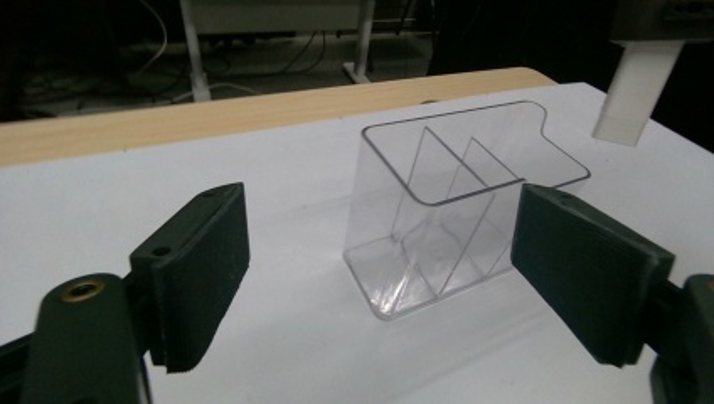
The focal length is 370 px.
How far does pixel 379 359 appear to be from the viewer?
0.21m

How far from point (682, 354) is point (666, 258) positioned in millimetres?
16

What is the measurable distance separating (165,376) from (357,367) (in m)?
0.10

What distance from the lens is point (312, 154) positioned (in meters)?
0.33

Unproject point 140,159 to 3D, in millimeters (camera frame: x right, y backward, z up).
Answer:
(-180, -302, 36)

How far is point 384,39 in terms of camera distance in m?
2.28

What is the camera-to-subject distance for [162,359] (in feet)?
0.23

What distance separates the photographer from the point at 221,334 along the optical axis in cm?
20.6

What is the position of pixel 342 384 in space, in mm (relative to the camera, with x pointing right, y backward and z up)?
(-8, -195, -98)

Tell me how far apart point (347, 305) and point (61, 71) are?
71.96 inches

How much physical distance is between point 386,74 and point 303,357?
188.5 centimetres

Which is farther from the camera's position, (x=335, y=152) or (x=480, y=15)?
(x=480, y=15)

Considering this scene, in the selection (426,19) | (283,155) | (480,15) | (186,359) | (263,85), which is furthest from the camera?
(426,19)

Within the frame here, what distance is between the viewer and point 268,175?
0.31 m

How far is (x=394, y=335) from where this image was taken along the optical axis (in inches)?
8.61

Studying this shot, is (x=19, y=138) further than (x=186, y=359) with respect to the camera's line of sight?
Yes

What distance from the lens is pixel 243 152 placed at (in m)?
0.32
